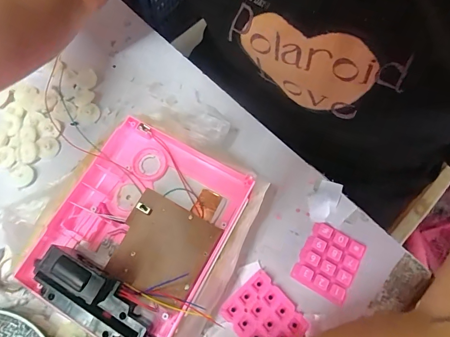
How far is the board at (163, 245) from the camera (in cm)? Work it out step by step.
Endpoints: (185, 208), (139, 290)
True size ≈ 7.6 cm
Size in the image = √((185 - 139)² + (290 - 208)²) = 94 px
Focal length ≈ 340 px
Depth = focal length × true size / size in the image = 340 × 7.6 / 94 = 27.5 cm
